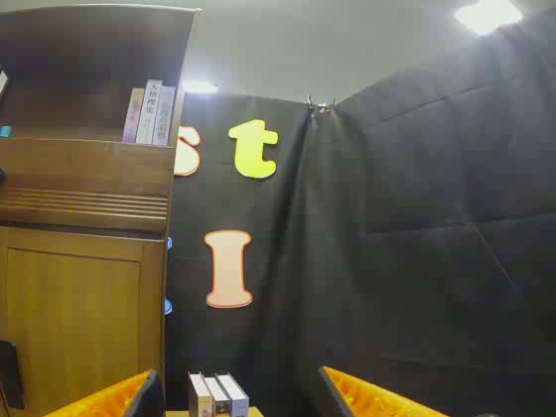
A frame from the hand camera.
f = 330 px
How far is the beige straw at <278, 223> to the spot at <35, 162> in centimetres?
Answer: I don't see any beige straw in this image.
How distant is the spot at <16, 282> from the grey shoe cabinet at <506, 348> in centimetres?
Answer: This image doesn't seem to have a grey shoe cabinet in it.
Find the cabinet. Give the pixel, then the depth in centimetres.
Answer: <30, 262>, 33.1 centimetres
